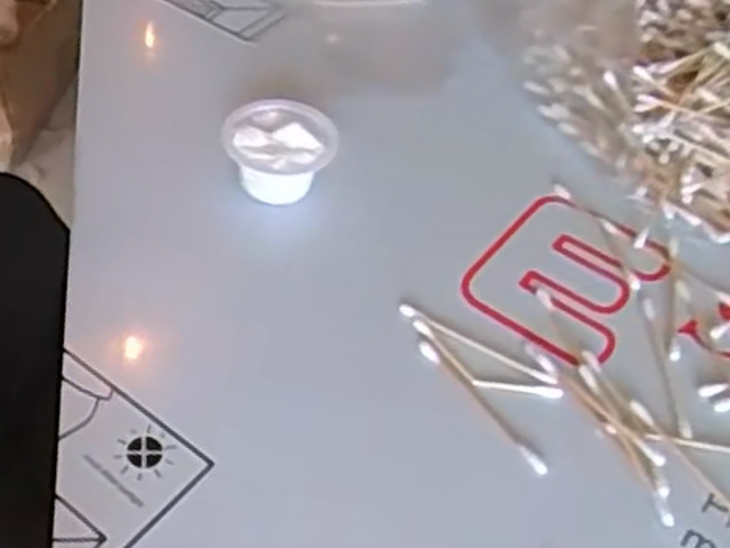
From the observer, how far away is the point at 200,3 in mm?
580

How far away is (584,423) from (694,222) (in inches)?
5.34

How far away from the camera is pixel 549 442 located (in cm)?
40.2

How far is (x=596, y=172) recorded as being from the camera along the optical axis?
50.7 centimetres

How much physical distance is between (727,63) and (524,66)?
0.107 metres

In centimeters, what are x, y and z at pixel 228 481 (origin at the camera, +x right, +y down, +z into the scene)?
(-5.2, 7.9, 37.0)

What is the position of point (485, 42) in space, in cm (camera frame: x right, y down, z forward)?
(6.8, -13.3, 57.6)

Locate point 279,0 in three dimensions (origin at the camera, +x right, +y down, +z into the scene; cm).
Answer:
(-5.2, -16.7, 59.3)

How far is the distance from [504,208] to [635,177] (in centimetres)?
6.9

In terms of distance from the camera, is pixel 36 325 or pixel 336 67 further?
pixel 336 67

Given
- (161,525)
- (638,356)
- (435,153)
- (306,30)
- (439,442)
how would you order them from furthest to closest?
(306,30) → (435,153) → (638,356) → (439,442) → (161,525)

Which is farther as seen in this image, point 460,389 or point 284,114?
point 284,114

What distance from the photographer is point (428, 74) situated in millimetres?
560

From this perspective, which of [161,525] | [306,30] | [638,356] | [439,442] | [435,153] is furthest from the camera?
[306,30]

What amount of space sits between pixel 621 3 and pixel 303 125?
20.2 centimetres

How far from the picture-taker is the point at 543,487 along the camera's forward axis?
15.18 inches

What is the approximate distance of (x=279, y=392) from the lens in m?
0.403

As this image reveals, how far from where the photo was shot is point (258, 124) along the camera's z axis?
0.465m

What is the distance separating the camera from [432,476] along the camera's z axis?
15.07 inches

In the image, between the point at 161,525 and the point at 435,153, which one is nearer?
the point at 161,525

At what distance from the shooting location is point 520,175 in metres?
0.506

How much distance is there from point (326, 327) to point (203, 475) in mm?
88
